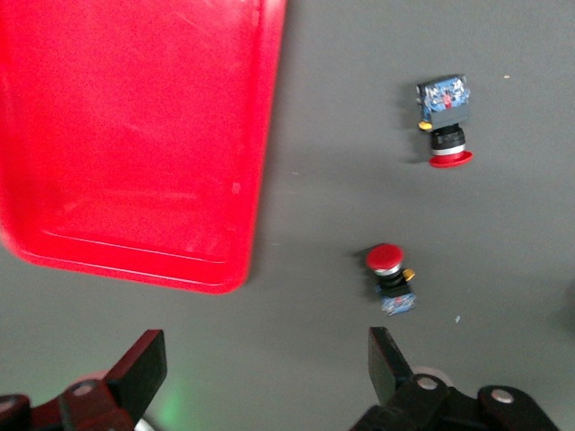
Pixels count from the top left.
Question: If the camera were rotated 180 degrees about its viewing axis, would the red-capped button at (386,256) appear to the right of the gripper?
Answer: No.

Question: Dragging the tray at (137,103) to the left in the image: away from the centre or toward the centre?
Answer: Away from the centre.

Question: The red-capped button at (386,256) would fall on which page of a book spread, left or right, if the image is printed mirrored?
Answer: Left.

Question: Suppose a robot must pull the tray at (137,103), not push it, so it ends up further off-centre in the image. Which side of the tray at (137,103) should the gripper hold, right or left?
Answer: Left.

